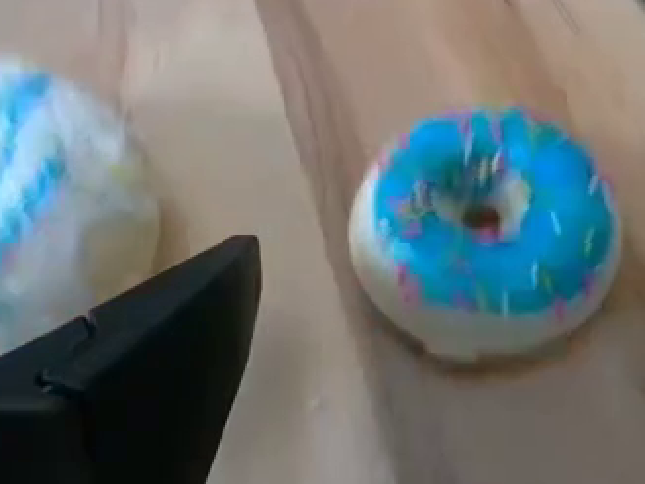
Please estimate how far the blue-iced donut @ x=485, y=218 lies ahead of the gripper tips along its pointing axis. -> Around 0.007 m
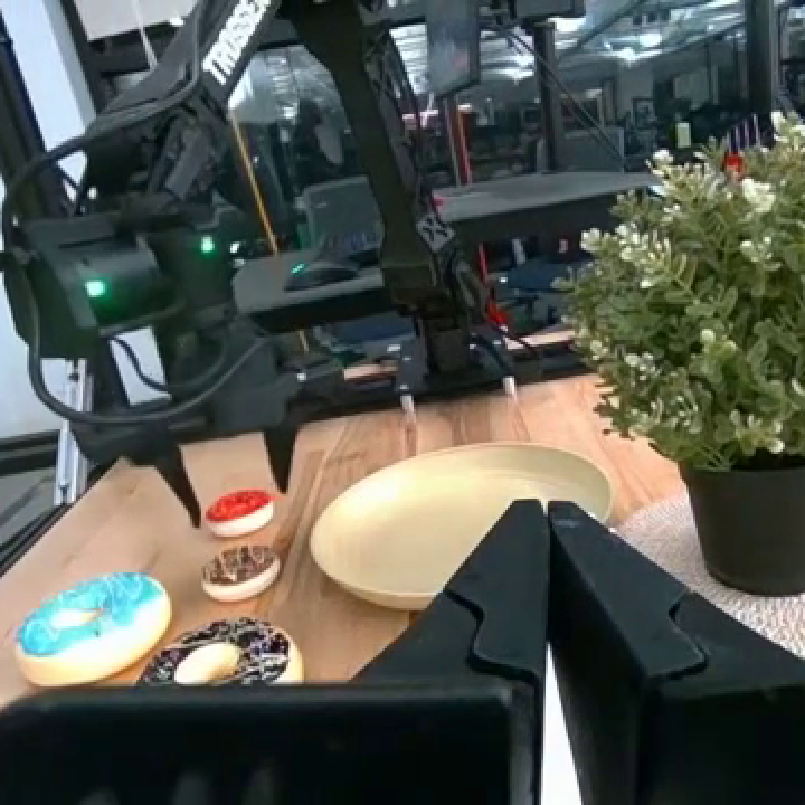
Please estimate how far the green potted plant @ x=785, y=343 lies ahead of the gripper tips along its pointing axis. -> Around 0.190 m
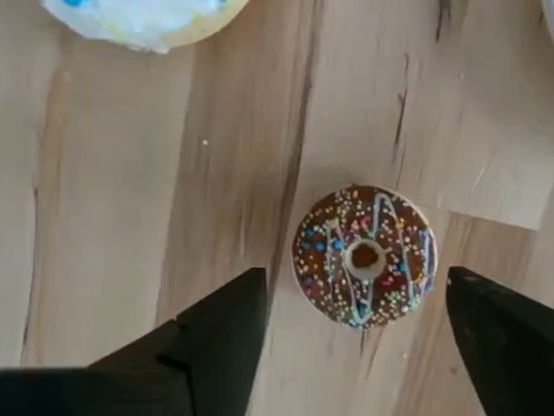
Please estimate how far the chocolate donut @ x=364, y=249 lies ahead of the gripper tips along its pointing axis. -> Around 0.019 m
